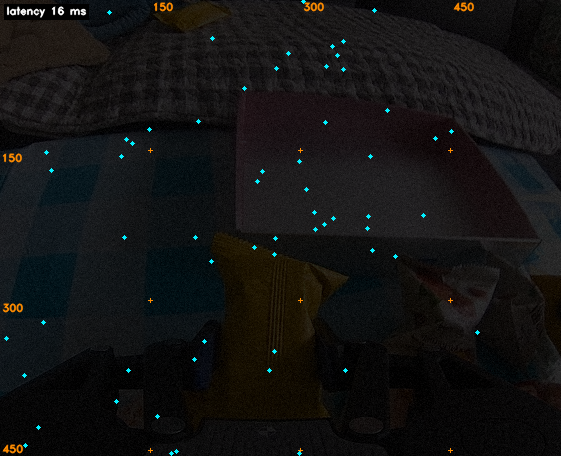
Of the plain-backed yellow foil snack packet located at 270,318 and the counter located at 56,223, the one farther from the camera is the counter.
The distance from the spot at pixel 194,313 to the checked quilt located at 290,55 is 32.6cm.
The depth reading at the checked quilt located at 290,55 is 37.8cm.
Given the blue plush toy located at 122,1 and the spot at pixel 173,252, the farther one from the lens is the blue plush toy located at 122,1.
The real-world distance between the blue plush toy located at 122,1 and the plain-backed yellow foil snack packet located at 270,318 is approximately 62.0cm.
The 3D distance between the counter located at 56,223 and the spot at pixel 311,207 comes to 21.7cm.
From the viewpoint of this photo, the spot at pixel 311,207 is 27.8cm away.
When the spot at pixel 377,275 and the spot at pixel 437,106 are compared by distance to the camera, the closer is the spot at pixel 377,275.
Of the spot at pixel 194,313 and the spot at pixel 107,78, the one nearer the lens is the spot at pixel 194,313.
